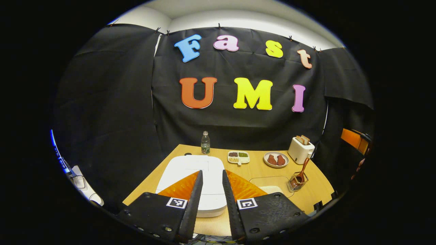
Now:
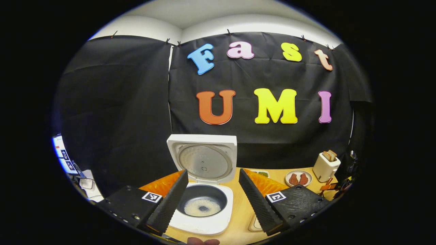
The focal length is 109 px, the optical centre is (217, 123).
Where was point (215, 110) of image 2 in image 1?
[197, 95]
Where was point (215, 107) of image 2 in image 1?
[197, 92]
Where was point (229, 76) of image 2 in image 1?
[212, 64]
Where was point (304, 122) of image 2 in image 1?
[278, 110]
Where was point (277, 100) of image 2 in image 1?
[254, 88]
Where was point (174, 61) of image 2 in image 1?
[160, 48]
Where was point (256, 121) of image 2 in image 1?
[234, 106]
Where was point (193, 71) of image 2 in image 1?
[179, 58]
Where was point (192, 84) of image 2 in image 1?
[176, 70]
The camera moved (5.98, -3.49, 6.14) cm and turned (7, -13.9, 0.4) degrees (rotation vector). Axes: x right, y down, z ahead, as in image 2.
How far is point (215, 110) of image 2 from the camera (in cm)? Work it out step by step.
Same point in image 1: (197, 95)
Lens distortion: too large to triangulate
Depth: about 81.6 cm
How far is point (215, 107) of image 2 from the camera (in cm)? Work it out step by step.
Same point in image 1: (197, 92)
Lens distortion: too large to triangulate
Depth: about 81.3 cm
